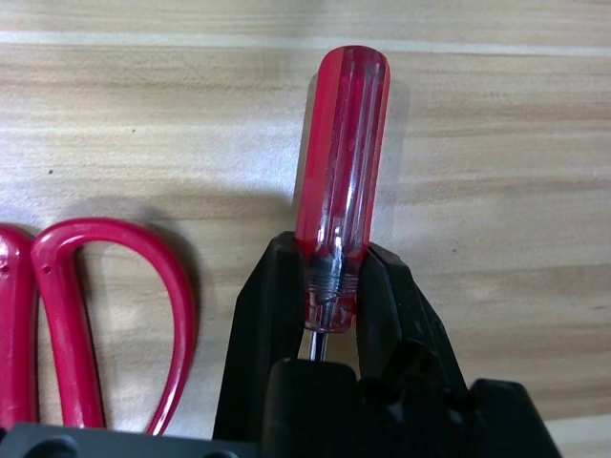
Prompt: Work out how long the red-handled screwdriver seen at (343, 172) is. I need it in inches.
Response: 3.1

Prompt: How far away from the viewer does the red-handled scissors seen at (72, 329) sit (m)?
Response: 0.111

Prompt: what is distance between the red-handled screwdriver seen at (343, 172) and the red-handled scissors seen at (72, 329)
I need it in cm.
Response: 9.1

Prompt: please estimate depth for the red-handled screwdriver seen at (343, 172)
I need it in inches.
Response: 4.0

